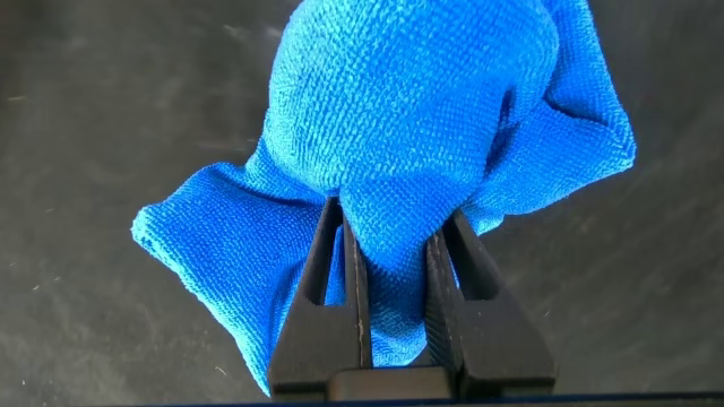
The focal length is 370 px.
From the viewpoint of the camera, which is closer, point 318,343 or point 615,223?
point 318,343

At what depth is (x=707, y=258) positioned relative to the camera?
0.568ft

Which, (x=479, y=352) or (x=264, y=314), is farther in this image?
(x=264, y=314)

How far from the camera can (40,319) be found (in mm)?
242

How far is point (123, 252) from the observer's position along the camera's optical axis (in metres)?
0.212

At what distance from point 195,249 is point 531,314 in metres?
0.172

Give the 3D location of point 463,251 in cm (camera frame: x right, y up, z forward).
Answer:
(3.0, -1.4, 10.1)

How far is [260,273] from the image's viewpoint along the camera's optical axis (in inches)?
5.00

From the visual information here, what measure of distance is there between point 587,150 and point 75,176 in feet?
0.778

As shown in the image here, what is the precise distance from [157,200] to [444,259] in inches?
6.40

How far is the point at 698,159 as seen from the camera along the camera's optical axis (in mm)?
156

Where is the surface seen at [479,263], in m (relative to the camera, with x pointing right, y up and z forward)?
(0.032, -0.016, 0.093)

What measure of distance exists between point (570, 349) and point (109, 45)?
281mm

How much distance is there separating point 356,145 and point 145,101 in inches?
4.95

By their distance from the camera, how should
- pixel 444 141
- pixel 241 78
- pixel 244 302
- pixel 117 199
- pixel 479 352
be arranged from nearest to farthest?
pixel 479 352
pixel 444 141
pixel 244 302
pixel 241 78
pixel 117 199

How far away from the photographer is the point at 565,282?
186mm

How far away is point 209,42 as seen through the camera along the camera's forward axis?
0.159 metres

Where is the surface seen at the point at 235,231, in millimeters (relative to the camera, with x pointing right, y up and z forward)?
(-41, -10, 126)

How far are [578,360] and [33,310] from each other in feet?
1.120

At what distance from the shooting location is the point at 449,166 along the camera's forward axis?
0.349 ft

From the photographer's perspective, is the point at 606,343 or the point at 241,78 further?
the point at 606,343

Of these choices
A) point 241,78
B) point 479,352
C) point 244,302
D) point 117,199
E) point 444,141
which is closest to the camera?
point 479,352

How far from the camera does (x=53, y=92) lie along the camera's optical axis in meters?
0.177
